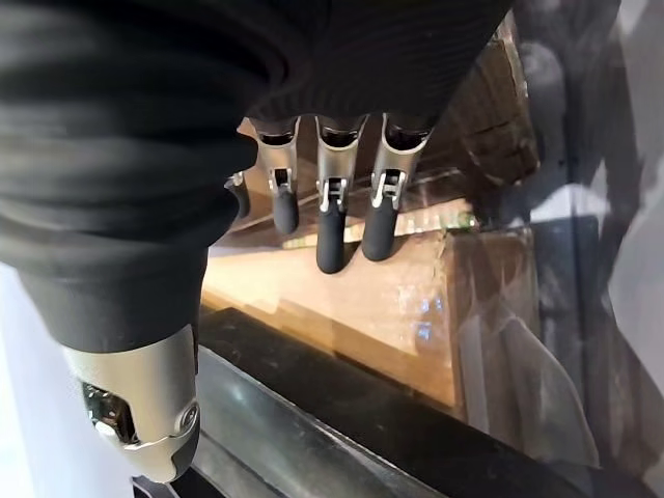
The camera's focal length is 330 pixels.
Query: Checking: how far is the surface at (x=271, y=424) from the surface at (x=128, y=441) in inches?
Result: Around 3.4 inches.
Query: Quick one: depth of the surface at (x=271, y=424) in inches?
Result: Close to 6.9 inches.
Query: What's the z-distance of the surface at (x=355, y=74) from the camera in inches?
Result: Maybe 3.2 inches.
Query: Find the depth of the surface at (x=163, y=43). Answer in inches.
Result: Maybe 1.9 inches.
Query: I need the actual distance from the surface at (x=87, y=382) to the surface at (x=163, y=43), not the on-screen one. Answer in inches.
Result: Straight line: 3.4 inches.
